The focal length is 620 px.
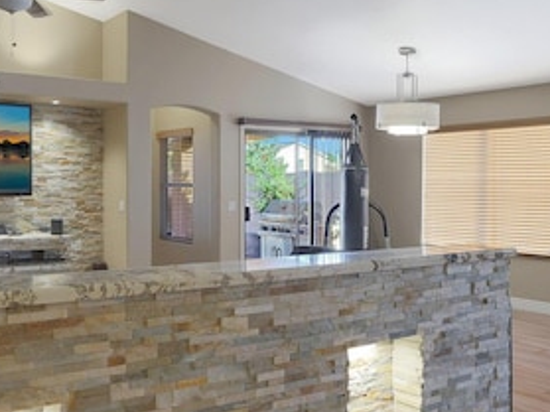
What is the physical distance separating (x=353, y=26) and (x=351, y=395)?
4.42 meters

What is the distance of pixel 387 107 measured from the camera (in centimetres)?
535

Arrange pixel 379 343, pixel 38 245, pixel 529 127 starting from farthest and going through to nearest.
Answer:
1. pixel 529 127
2. pixel 38 245
3. pixel 379 343

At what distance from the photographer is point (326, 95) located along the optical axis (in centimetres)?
852

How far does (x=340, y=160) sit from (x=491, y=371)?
5867mm

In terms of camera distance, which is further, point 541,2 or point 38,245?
point 38,245

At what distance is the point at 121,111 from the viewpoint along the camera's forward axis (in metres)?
6.83

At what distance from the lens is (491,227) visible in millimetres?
8083

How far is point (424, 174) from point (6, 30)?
219 inches

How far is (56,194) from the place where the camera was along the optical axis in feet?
22.7

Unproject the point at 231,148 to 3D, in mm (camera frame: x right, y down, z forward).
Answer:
(-561, -699, 7603)

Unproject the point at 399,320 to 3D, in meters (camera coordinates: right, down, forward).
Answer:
(0.49, 0.47, 2.66)

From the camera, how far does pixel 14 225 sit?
21.6ft

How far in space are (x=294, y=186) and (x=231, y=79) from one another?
1863 millimetres

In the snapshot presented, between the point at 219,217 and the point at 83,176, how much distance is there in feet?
5.63

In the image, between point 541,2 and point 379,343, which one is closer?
point 379,343

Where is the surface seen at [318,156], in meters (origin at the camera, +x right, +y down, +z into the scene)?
(0.54, -0.67, 8.60)

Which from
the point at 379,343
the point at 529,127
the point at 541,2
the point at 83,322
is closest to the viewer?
the point at 83,322

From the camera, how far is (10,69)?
6.36 metres

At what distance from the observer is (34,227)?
22.1 feet

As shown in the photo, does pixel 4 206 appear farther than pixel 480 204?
No

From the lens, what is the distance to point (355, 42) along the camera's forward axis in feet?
22.3

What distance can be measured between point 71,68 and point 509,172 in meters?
5.29
